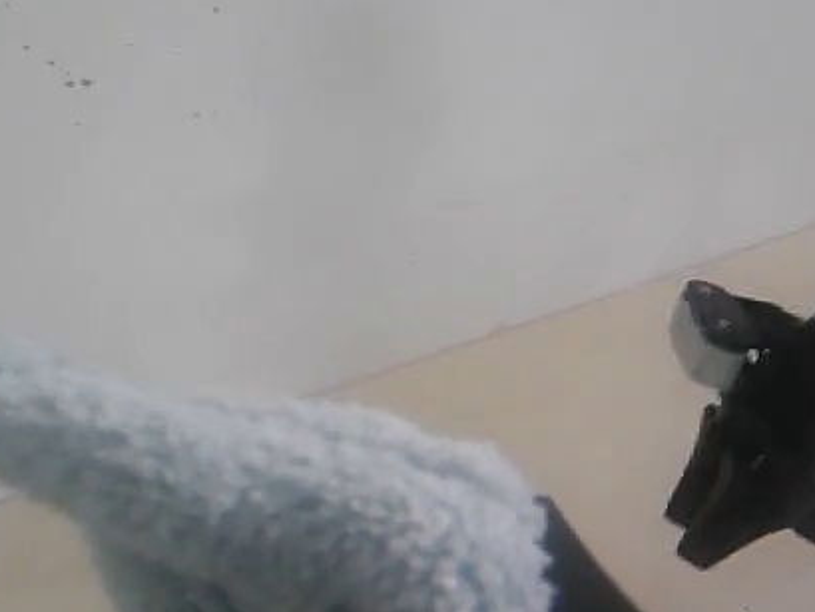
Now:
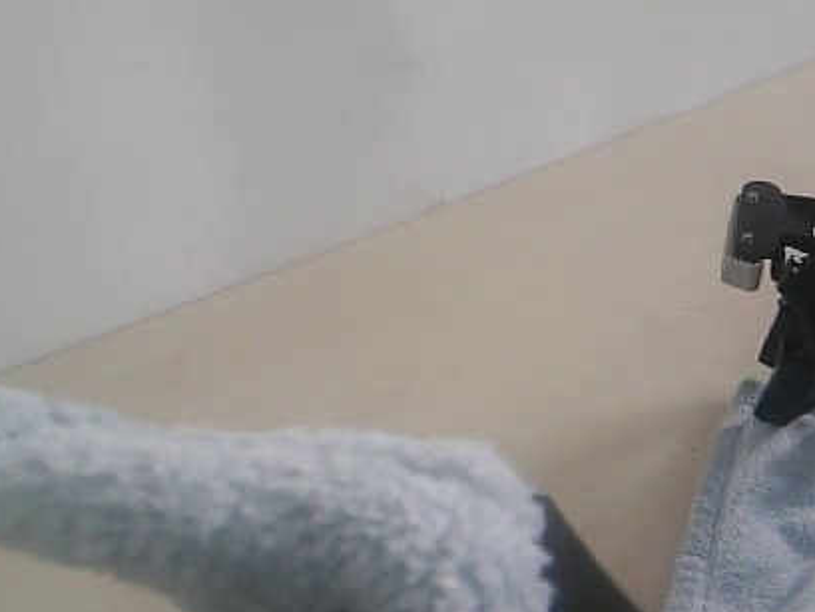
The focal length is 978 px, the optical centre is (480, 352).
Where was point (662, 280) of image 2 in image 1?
hidden
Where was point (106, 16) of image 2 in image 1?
[205, 157]
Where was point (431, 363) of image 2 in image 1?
hidden
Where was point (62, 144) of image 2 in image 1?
[152, 270]
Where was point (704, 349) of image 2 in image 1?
hidden
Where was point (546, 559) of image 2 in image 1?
on the gripper
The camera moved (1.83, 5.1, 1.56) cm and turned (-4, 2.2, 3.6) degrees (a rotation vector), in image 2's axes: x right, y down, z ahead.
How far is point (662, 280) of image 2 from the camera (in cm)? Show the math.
Same point in image 1: hidden, so can't triangulate
Estimated depth: about 79.1 cm
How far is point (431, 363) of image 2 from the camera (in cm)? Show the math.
Same point in image 1: hidden, so can't triangulate
Estimated depth: about 74.2 cm
